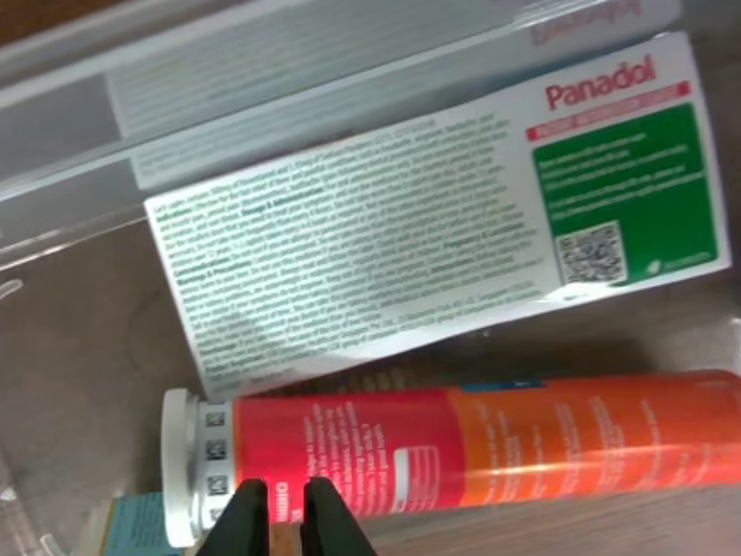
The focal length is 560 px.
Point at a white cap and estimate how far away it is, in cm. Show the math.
Location: (180, 402)
Edges: (179, 390), (181, 546)
Span in the image = √((181 − 179)² + (546 − 390)²) = 156 px
Physical span ≈ 3.3 cm
Distance = focal length × physical span ÷ span in the image = 560 × 3.3 ÷ 156 = 11.8 cm
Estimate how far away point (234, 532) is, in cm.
7.3
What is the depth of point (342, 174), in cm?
12.0
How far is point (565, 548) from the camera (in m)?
0.165
